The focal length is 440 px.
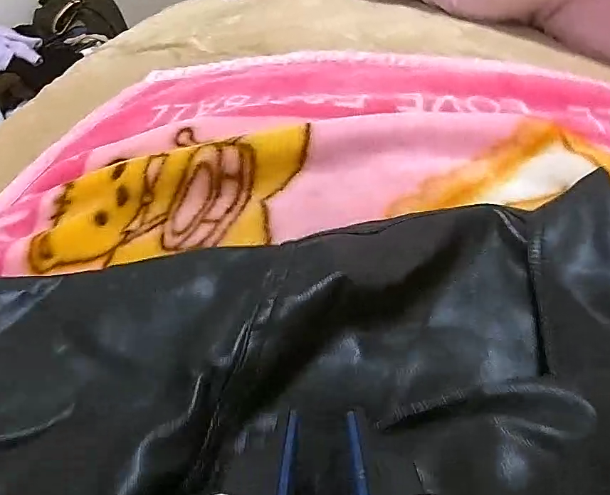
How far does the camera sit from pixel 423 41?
572 millimetres

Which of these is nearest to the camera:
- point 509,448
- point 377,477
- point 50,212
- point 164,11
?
point 377,477

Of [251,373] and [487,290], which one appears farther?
[487,290]

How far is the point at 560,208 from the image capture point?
20.6 centimetres

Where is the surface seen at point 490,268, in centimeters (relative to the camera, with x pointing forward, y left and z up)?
(19.2, -8.7, -0.8)

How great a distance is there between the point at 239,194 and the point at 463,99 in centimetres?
21.9

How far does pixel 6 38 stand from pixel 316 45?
1.388 m

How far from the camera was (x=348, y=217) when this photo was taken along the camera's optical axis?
0.875 feet

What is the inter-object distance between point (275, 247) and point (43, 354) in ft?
0.443

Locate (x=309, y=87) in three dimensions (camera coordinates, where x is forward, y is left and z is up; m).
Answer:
(0.419, -0.003, 0.162)

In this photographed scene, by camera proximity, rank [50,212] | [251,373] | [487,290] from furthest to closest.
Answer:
1. [50,212]
2. [487,290]
3. [251,373]

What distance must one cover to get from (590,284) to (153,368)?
0.200 m

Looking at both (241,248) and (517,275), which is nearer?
(517,275)

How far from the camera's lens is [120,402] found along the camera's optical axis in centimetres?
16.4

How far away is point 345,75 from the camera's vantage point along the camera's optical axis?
17.05 inches

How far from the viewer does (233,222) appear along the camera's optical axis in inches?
11.15

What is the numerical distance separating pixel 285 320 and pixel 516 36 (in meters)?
0.661

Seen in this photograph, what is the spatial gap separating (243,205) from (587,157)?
0.261 meters

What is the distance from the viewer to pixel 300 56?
50.1cm

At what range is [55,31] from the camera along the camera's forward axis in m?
1.602

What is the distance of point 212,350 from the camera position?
0.167 m

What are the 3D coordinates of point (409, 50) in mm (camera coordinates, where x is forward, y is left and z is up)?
(541, -137, 273)

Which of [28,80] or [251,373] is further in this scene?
[28,80]
